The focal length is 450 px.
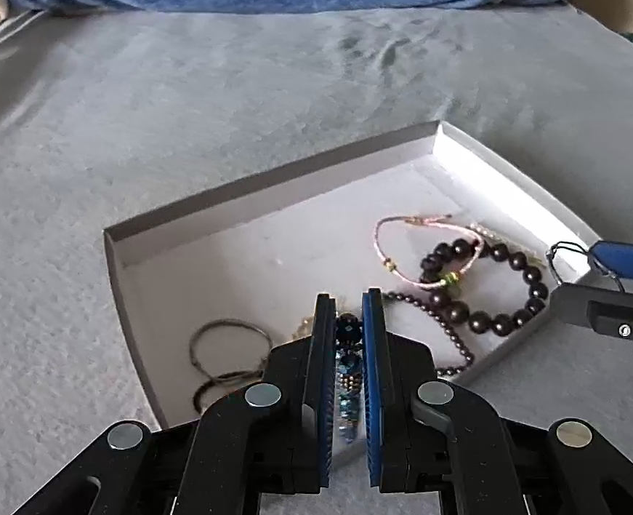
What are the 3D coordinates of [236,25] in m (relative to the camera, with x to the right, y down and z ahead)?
(-0.138, -0.375, 0.658)

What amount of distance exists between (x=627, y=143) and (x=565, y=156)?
0.398 ft

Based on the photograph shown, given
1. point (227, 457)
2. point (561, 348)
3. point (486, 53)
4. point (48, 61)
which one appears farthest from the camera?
point (486, 53)

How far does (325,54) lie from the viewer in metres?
0.55

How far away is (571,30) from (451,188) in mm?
678

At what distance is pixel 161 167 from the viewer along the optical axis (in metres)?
0.37

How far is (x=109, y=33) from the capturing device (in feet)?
1.99

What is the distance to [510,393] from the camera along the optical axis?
23.3 cm

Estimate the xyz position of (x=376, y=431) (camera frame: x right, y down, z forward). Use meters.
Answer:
(0.010, 0.031, 0.074)

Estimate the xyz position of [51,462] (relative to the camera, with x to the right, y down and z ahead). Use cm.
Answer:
(-14.5, 11.6, 19.4)

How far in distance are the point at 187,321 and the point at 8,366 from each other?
0.412 feet

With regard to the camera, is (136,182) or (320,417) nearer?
(320,417)

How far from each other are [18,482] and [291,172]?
0.28m

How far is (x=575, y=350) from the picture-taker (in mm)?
251

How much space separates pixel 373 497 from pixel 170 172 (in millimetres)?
297

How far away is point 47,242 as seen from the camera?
0.992 ft

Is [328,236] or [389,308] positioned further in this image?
[328,236]

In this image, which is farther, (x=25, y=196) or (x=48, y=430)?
(x=25, y=196)

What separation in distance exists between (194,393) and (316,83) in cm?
37.5

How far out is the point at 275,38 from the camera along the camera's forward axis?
0.60 metres

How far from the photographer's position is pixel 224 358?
24.9 cm

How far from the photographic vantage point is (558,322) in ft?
0.87

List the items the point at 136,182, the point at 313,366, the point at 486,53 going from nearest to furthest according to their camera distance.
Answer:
the point at 313,366 → the point at 136,182 → the point at 486,53
